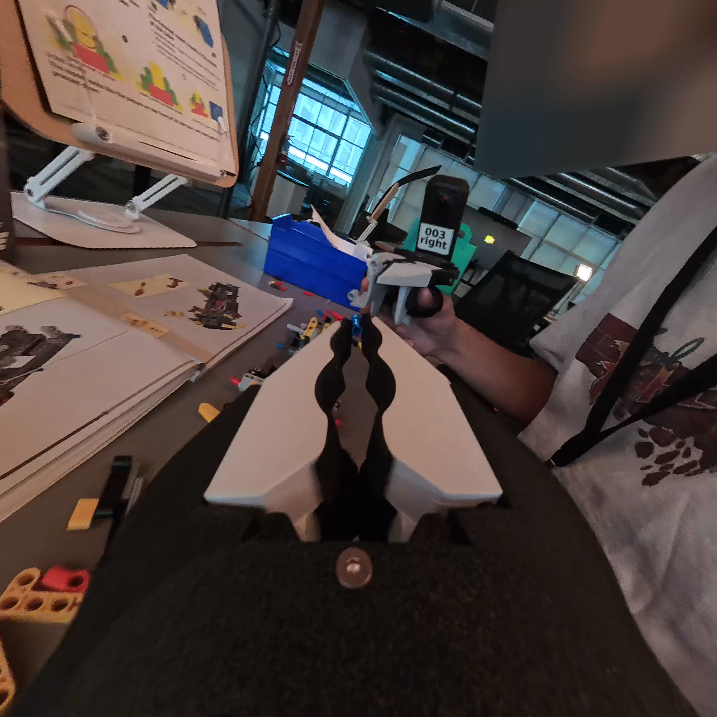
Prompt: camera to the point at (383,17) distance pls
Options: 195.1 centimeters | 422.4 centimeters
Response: 422.4 centimeters

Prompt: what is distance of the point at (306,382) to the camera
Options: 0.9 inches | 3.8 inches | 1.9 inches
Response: 3.8 inches

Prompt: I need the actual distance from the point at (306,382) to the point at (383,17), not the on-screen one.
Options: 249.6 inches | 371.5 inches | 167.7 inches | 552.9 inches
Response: 249.6 inches

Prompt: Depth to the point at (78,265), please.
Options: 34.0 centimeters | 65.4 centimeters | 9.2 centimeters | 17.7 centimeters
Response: 34.0 centimeters

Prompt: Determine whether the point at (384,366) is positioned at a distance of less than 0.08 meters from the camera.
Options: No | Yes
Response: No

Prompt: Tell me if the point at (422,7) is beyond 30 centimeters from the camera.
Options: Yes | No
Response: Yes

